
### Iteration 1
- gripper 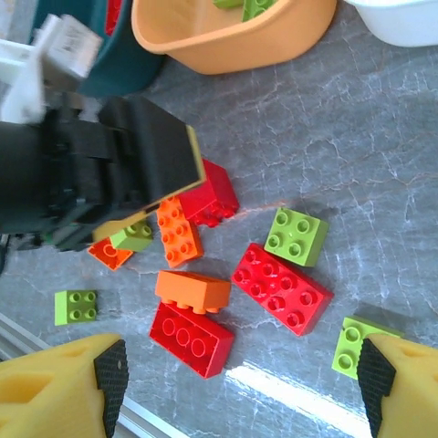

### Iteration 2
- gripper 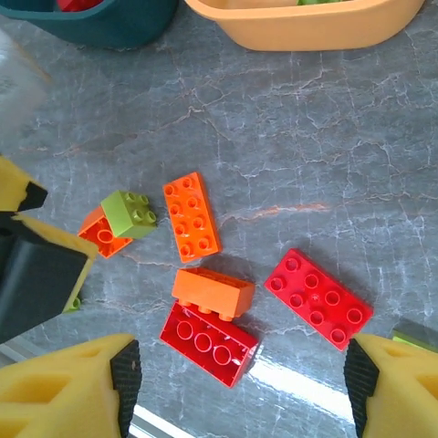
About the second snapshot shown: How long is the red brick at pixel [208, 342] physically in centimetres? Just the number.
6.6
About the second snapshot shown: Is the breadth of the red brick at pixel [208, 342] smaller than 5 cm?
yes
